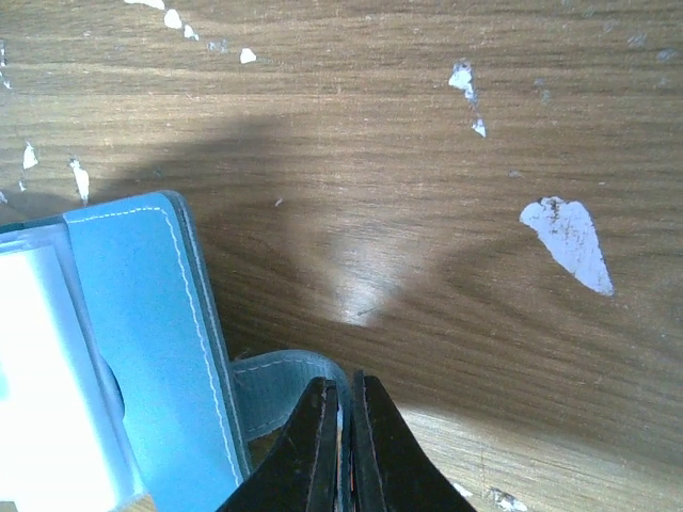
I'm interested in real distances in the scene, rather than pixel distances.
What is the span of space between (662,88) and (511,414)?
7.0cm

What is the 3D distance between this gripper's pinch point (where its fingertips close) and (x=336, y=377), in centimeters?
0.8

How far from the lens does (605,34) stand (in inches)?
2.75

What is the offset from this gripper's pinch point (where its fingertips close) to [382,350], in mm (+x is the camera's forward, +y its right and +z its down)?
(7, 9, -10)

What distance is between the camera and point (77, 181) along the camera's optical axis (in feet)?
0.43

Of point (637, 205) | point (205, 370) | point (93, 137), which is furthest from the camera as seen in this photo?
point (93, 137)

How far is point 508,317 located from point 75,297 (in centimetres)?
11.9

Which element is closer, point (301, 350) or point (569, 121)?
point (569, 121)

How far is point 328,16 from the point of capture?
3.43 inches

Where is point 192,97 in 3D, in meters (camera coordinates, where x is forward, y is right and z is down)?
(0.105, -0.038, -0.041)

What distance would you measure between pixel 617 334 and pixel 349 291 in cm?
5.7

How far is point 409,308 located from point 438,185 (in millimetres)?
29

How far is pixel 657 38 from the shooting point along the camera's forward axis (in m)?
0.07

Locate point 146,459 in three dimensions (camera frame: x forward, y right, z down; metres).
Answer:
(0.125, -0.059, 0.061)

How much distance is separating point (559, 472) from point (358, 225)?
72 millimetres

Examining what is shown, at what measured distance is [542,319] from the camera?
0.09 metres

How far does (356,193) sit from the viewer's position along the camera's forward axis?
0.10m

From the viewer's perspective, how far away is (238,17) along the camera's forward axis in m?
0.10

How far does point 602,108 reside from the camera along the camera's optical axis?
0.07m

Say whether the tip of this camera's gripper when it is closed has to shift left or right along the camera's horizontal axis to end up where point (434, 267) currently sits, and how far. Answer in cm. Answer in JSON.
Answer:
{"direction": "right", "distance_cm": 2.0}

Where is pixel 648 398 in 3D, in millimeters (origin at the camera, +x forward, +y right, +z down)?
(82, 61, 28)

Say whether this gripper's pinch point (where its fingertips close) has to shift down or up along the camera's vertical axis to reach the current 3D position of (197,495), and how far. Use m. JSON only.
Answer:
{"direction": "down", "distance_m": 0.033}

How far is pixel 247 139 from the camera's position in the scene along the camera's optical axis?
4.02 inches

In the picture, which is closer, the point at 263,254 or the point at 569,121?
the point at 569,121

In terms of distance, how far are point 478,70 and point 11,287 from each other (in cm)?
13.7

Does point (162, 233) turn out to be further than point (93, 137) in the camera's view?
No

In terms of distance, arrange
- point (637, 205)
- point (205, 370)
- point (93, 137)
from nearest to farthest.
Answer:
point (637, 205) → point (205, 370) → point (93, 137)
